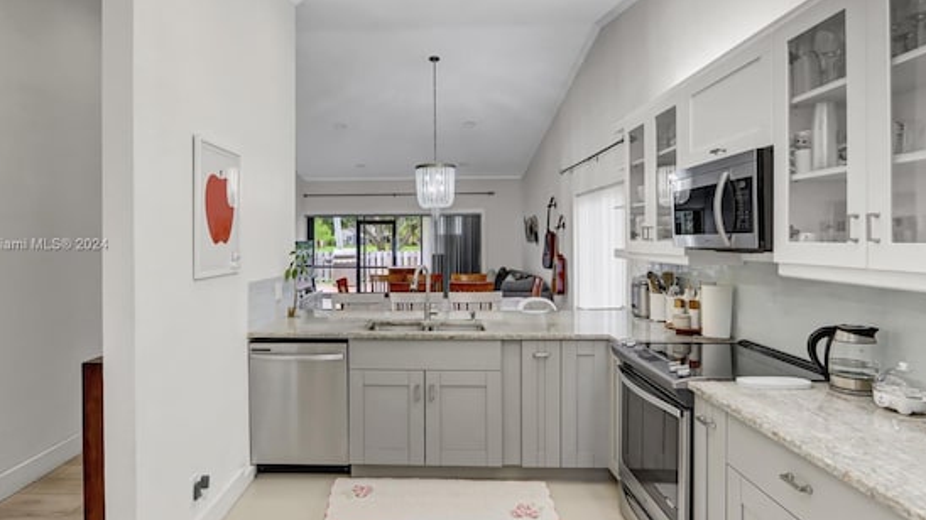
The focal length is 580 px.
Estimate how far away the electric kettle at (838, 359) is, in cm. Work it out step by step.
Edges: (807, 353), (878, 353)
Actual span ~ 23.1 cm
Apparent span = 878 - 807 = 71 px
Depth = focal length * actual span / apparent span = 580 * 23.1 / 71 = 188.7 cm
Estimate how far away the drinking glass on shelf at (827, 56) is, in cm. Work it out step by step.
Edges: (827, 29), (831, 82)
Actual span ~ 15.9 cm
Apparent span = sqrt((831 - 827)**2 + (82 - 29)**2) = 53 px
Depth = focal length * actual span / apparent span = 580 * 15.9 / 53 = 174.0 cm
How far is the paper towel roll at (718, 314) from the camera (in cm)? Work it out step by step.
Edges: (716, 283), (714, 338)
Actual span ~ 27.4 cm
Apparent span = sqrt((716 - 714)**2 + (338 - 283)**2) = 55 px
Depth = focal length * actual span / apparent span = 580 * 27.4 / 55 = 288.9 cm
